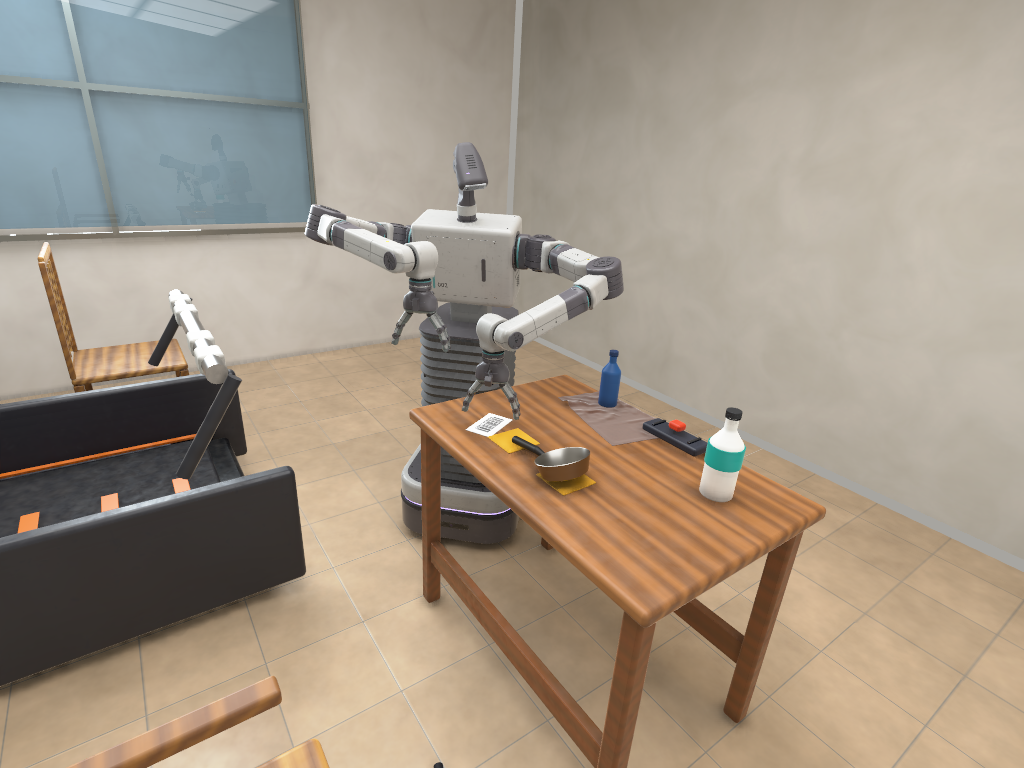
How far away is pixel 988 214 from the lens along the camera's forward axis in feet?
7.103

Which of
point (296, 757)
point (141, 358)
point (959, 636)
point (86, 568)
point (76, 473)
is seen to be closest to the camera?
point (296, 757)

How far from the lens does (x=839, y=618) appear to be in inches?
75.70

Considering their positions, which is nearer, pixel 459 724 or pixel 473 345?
pixel 459 724

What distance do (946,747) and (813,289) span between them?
196.6cm

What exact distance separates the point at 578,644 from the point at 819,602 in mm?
929

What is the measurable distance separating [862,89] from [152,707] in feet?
11.406

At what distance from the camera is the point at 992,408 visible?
2.266 metres

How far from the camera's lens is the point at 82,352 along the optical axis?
8.707 feet

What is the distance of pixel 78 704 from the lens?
1495 mm

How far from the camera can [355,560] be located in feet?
6.783

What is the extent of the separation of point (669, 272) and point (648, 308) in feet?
0.959

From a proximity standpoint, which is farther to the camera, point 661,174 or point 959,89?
point 661,174

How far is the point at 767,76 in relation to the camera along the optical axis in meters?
2.761

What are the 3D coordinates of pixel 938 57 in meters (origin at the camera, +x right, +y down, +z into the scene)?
(1.709, -1.309, 2.202)

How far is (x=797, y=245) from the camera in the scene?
9.164 ft

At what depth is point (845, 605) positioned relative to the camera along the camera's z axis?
198.2 cm

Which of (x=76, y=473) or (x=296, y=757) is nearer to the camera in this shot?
(x=296, y=757)

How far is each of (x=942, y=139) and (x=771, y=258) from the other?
0.843 meters

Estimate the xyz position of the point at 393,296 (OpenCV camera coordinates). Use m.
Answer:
(-0.924, -0.683, 4.287)

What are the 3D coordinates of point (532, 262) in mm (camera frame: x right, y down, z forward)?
(67, -400, 1808)

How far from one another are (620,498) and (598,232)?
299.6 cm

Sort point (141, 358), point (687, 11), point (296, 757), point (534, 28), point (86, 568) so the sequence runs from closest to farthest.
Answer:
point (296, 757) → point (86, 568) → point (141, 358) → point (687, 11) → point (534, 28)
